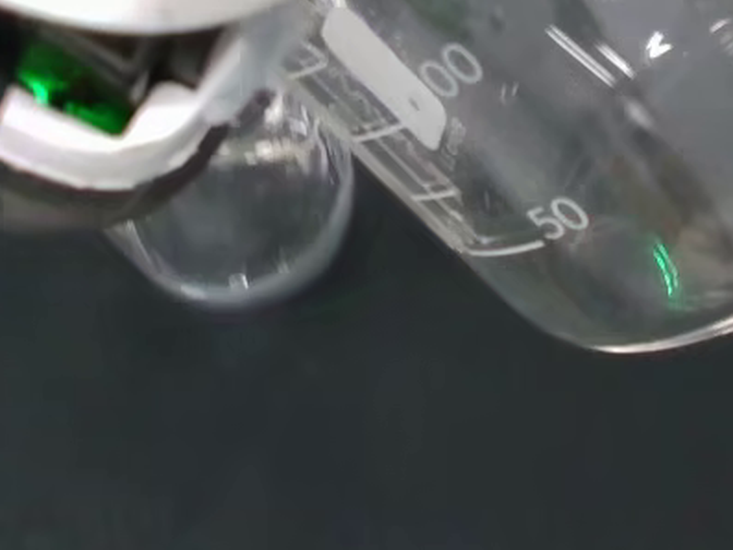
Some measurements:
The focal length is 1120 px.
> Depth of the point at (359, 327) from the viewer in centimeters? Number only.
29
> I need to know if the point at (119, 421) is closer than 20cm to the camera.
nope
> How much distance separates the camera from the point at (279, 534) in centimeters? Number only.
27
